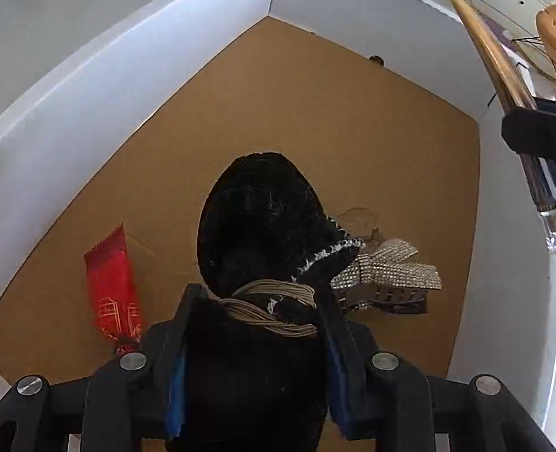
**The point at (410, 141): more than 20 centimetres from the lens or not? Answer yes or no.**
Yes.

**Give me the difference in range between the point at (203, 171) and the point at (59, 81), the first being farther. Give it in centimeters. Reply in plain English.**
9.4 centimetres more distance.

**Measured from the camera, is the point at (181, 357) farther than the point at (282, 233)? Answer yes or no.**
No.

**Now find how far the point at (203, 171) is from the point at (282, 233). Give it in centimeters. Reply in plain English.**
I get 15.7 centimetres.

